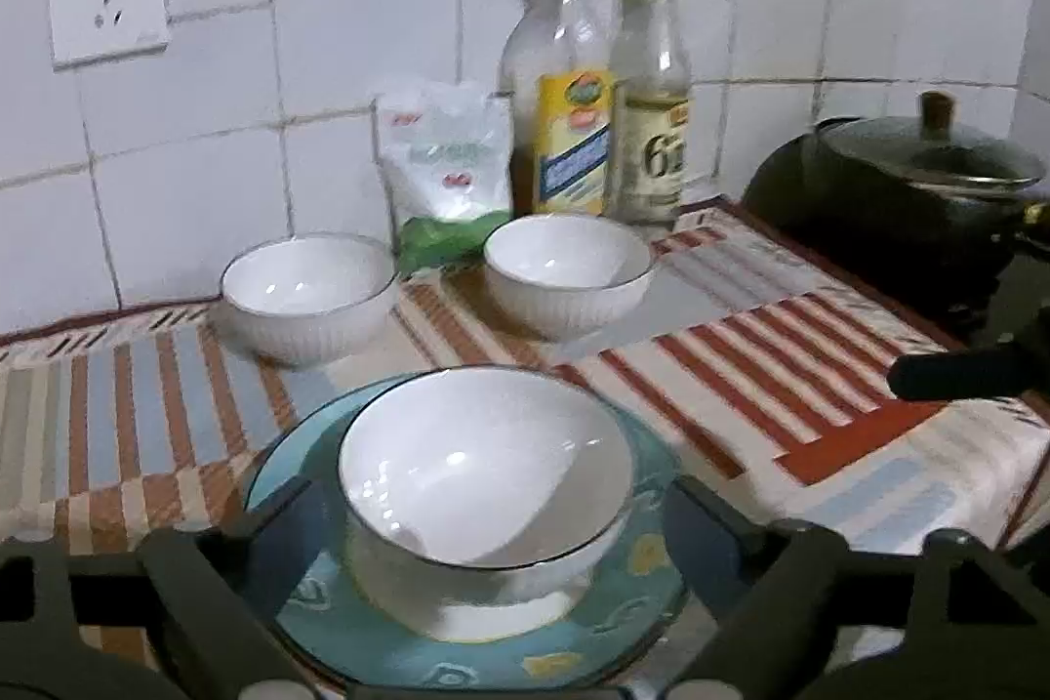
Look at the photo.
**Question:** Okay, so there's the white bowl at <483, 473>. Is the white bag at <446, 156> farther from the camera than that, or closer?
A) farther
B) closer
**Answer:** A) farther

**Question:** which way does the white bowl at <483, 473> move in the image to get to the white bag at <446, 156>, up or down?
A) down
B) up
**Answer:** B) up

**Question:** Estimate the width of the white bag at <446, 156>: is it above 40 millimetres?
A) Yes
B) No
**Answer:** A) Yes

